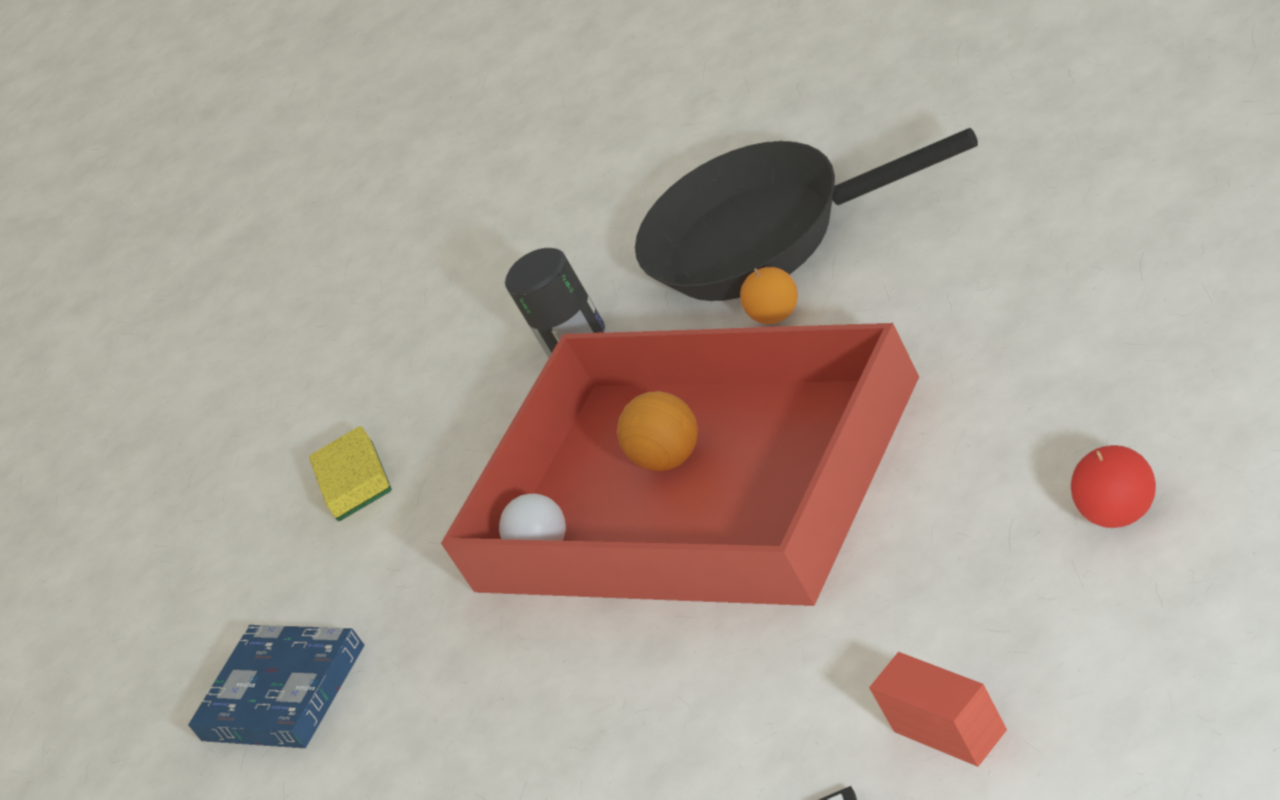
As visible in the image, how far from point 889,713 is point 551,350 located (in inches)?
30.22

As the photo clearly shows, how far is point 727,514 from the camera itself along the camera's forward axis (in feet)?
7.997

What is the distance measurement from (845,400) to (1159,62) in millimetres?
546

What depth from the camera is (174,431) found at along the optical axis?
9.802 feet

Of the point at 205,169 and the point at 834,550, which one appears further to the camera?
the point at 205,169

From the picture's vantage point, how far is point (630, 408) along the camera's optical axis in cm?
249.3

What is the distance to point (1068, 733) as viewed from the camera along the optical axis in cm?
205.6

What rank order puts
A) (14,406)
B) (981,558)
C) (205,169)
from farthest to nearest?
1. (205,169)
2. (14,406)
3. (981,558)

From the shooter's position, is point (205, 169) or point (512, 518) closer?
point (512, 518)

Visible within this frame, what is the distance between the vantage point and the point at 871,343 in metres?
2.451

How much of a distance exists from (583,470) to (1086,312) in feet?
1.783

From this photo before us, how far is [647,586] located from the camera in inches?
93.86

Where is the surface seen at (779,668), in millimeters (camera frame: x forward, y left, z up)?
(2255, -127, -244)

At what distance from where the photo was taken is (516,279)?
8.867ft

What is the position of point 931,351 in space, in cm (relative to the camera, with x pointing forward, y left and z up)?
(249.1, -29.3, 4.9)

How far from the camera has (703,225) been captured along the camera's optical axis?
2820 mm

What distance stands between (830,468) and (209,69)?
167.7 centimetres

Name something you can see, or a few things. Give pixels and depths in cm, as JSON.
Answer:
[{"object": "pan", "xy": [758, 212], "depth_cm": 279.2}, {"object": "sponge", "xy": [349, 473], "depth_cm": 271.8}]
